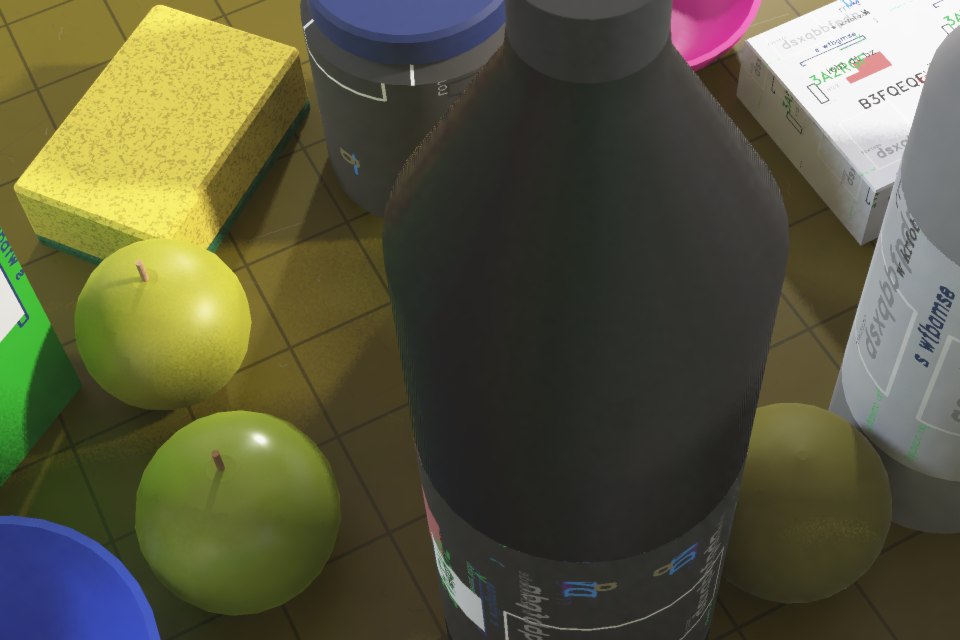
Please determine how far apart the sponge at x=166, y=139 and the spot at x=108, y=13 are. (in millimetres) No need to be exact.
124 mm
Please determine how far apart the ball at x=806, y=506 and the spot at x=728, y=587 are. (in millimetres) No need to be exact.
66 mm
Please determine how far apart the spot at x=198, y=516 and the spot at x=431, y=14 are. (in millimetres) No need to be exact.
192 mm
Please determine how far apart the spot at x=615, y=438 and the spot at x=302, y=57 are. (in millimetres) No need to be exact.
400 mm
From the camera's point of view, which is nearer: the ball at x=806, y=506 or the sponge at x=166, y=139?
the ball
